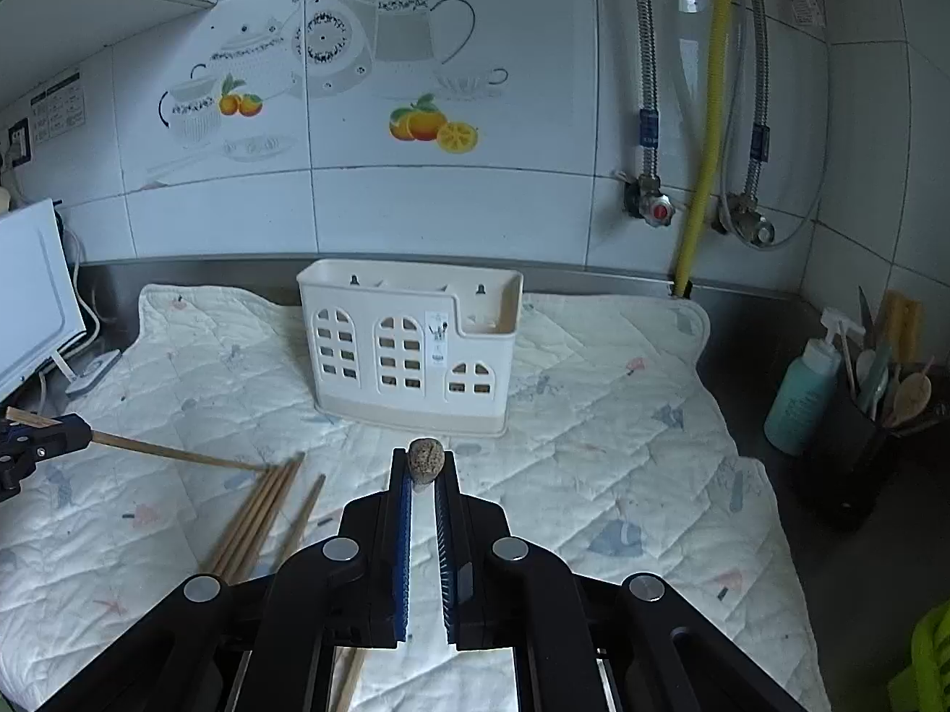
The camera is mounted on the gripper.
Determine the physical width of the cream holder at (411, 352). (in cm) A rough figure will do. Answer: About 19 centimetres
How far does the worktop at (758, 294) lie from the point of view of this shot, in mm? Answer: About 437 millimetres
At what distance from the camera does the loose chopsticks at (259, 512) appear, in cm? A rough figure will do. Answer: About 33 centimetres
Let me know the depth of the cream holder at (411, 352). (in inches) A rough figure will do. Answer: About 15 inches
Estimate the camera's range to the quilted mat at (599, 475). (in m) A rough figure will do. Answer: About 0.35 metres
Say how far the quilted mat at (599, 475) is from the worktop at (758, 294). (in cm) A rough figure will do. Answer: About 34 centimetres
